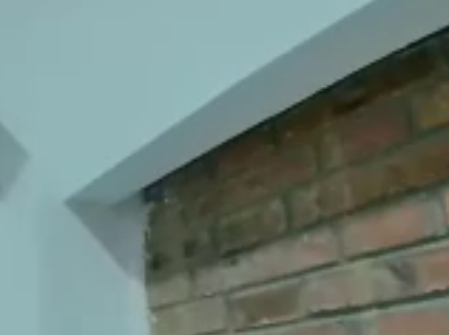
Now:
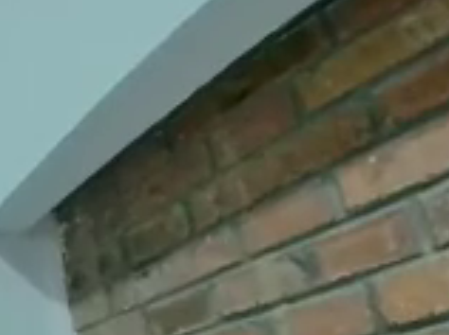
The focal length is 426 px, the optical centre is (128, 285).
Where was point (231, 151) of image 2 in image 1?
[339, 156]
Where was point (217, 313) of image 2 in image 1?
[305, 309]
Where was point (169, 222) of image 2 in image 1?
[265, 215]
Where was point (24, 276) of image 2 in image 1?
[106, 249]
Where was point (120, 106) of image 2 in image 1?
[243, 98]
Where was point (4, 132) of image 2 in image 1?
[113, 106]
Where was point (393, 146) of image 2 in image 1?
out of view
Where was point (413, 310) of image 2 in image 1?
out of view
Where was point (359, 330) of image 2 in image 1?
out of view
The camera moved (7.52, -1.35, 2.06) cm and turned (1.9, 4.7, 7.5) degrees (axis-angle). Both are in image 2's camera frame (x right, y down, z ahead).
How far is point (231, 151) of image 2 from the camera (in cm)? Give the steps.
Match in image 1: (339, 156)
Lens distortion: too large to triangulate
Estimated depth ≈ 49.2 cm
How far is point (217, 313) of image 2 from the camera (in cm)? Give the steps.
Match in image 1: (305, 309)
Lens distortion: too large to triangulate
Estimated depth ≈ 50.8 cm
